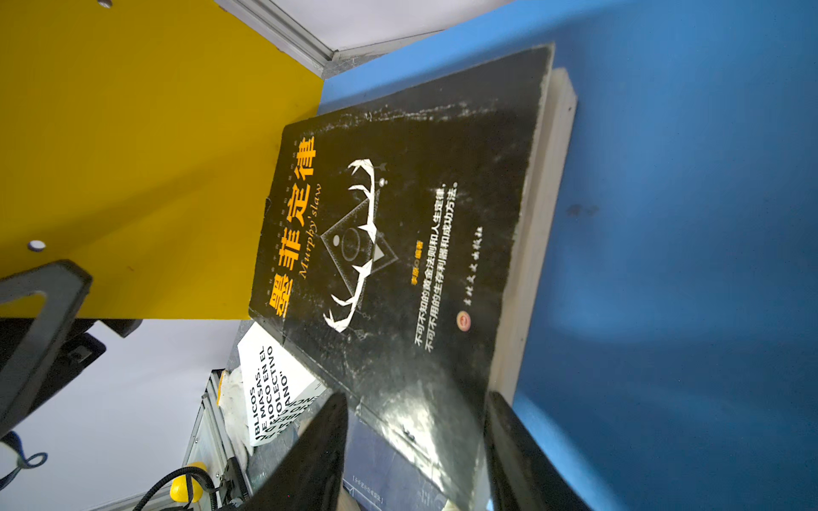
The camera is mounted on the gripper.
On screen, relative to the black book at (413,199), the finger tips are lower.
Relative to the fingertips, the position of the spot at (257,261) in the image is higher.
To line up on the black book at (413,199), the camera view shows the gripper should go up.
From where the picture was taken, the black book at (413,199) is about 12 cm away.
